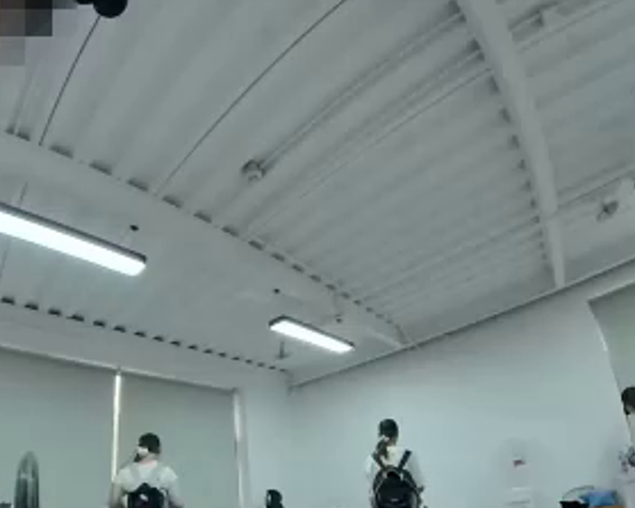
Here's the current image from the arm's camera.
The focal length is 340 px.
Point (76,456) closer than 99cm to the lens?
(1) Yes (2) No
(2) No
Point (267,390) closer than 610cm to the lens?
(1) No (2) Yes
(2) Yes
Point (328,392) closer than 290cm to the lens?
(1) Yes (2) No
(2) No
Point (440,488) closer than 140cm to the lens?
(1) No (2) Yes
(1) No
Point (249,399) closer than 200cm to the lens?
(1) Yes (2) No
(2) No
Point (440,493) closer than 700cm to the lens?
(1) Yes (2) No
(1) Yes
